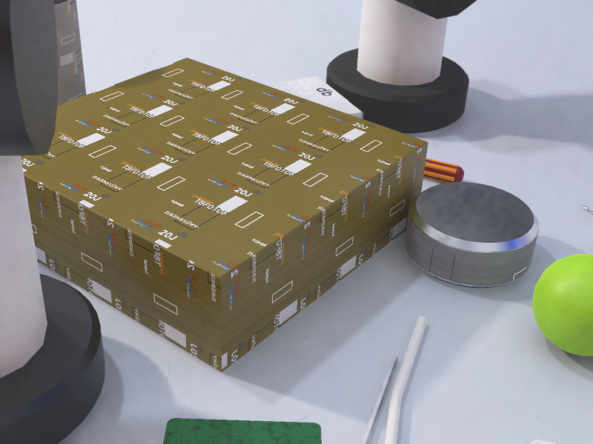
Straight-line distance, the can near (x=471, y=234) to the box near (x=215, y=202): 16.2 centimeters.
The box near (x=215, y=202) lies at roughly 47.5 centimeters from the camera.
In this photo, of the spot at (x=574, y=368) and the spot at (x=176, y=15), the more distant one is the spot at (x=176, y=15).
